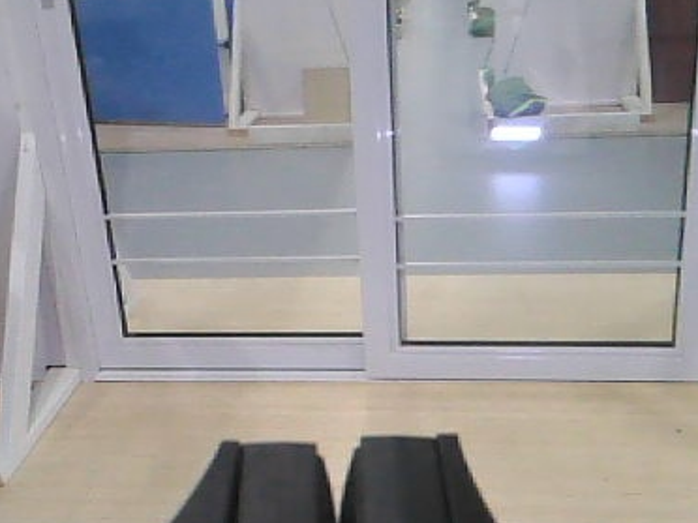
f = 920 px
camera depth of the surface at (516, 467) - 1.644 m
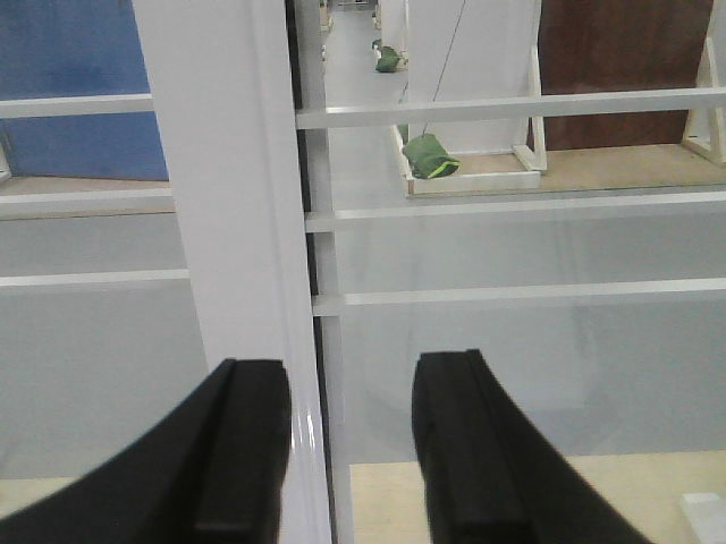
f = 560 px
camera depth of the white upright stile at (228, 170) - 0.340 m
